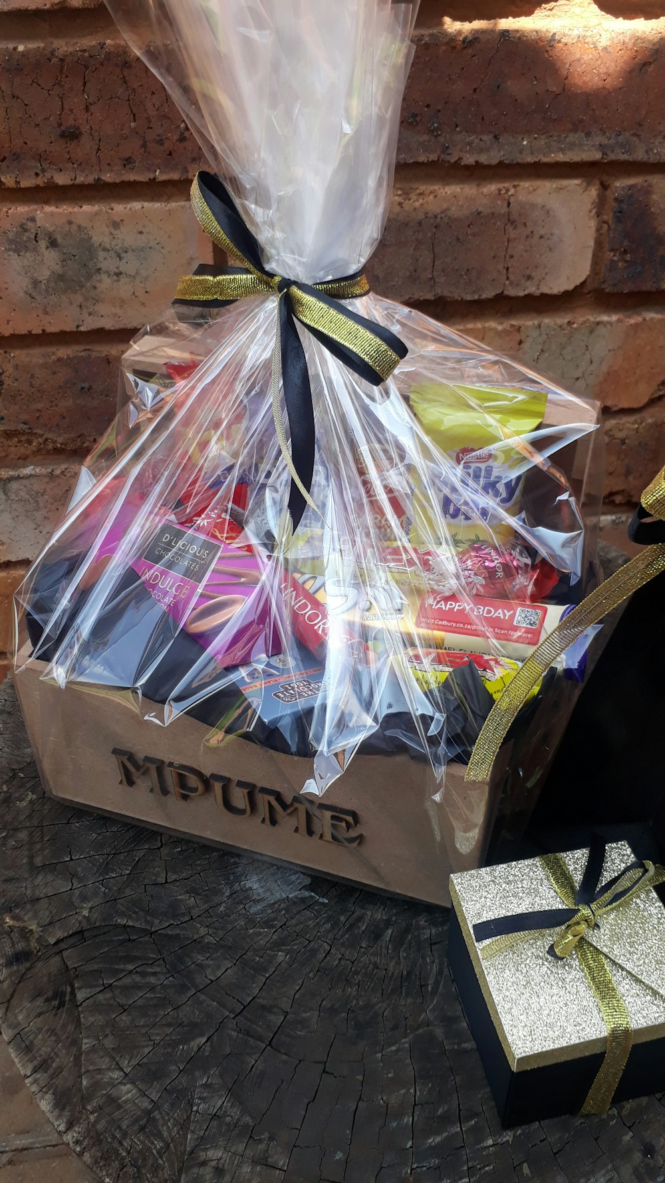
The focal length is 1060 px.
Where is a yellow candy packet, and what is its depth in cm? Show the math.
Position in the image: (477, 454)
Edges: (469, 544), (483, 387)
Apparent size = √((483 - 469)² + (544 - 387)²) = 158 px
Actual size ≈ 8.7 cm
Depth = focal length × actual size / apparent size = 1060 × 8.7 / 158 = 58.4 cm
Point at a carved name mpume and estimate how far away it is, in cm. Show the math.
Position in the image: (239, 798)
Edges: (112, 752), (360, 833)
Apparent size = √((360 - 112)² + (833 - 752)²) = 261 px
Actual size ≈ 12.9 cm
Depth = focal length × actual size / apparent size = 1060 × 12.9 / 261 = 52.4 cm
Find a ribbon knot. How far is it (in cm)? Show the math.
Position in the image: (288, 343)
Edges: (206, 173), (316, 506)
Apparent size = √((316 - 206)² + (506 - 173)²) = 351 px
Actual size ≈ 17.1 cm
Depth = focal length × actual size / apparent size = 1060 × 17.1 / 351 = 51.6 cm
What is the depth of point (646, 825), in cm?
50.3
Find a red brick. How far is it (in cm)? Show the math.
Position in the image: (487, 239)
Edges: (375, 255), (593, 225)
Apparent size = √((593 - 375)² + (255 - 225)²) = 220 px
Actual size ≈ 15.5 cm
Depth = focal length × actual size / apparent size = 1060 × 15.5 / 220 = 74.7 cm
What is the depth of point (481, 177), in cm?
72.6
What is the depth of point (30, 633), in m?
0.54
